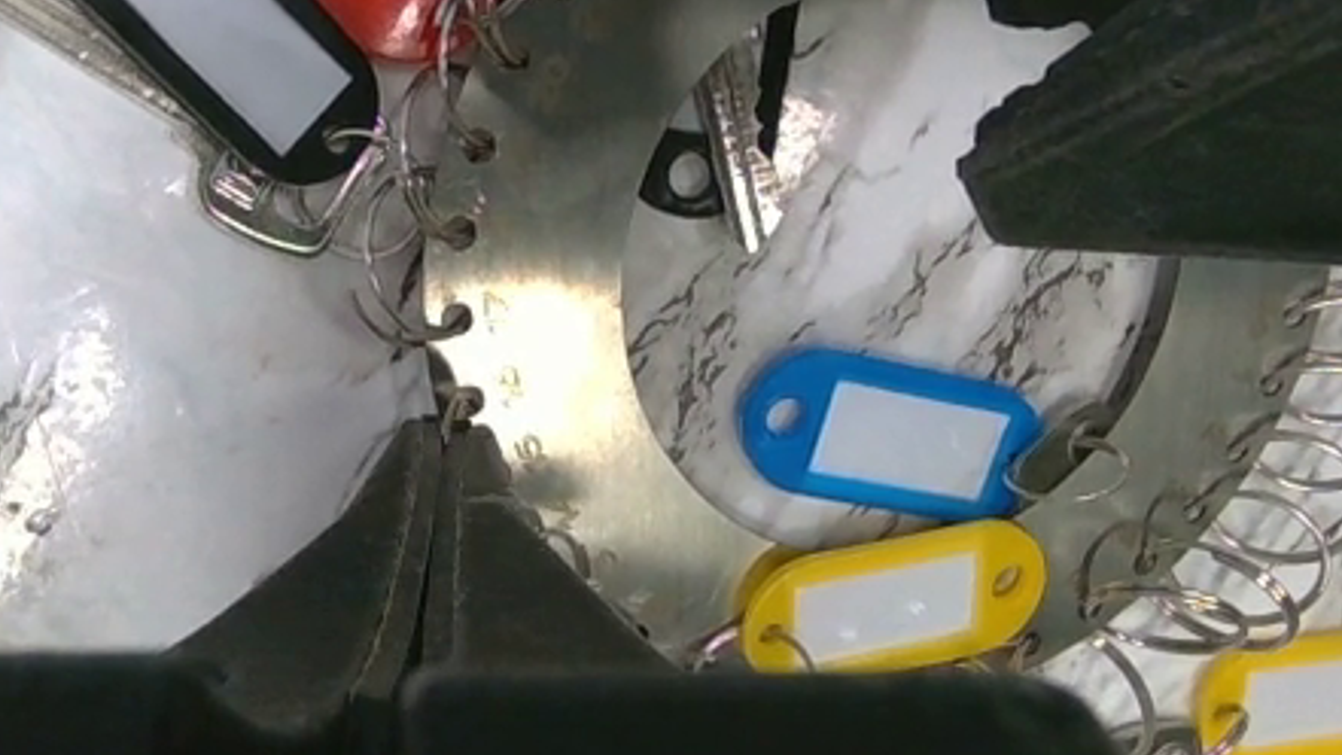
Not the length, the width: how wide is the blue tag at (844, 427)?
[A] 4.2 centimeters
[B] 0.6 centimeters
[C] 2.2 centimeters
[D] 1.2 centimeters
C

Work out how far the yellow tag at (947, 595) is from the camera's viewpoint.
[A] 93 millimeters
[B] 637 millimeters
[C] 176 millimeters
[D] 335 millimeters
C

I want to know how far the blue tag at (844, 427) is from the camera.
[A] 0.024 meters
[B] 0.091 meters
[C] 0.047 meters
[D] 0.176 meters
D

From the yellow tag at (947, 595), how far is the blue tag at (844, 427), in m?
0.029 meters

